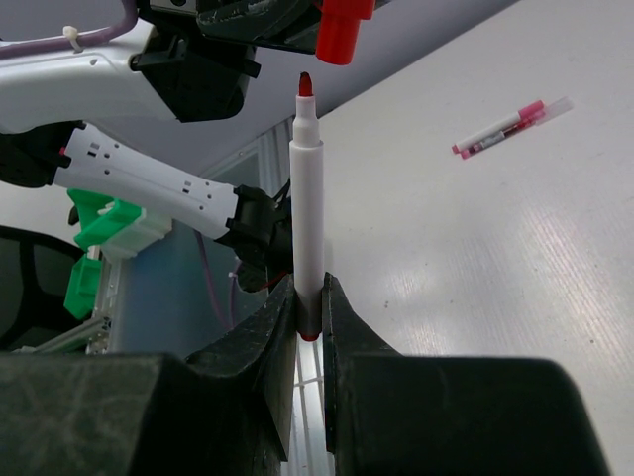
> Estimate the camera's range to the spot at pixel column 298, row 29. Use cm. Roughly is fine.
12
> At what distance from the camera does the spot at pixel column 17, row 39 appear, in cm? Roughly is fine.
58
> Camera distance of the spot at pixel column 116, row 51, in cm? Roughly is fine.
27
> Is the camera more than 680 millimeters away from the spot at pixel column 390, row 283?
No
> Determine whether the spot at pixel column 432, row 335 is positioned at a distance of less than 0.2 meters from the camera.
No
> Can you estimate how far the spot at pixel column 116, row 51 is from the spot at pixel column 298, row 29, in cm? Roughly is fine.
22
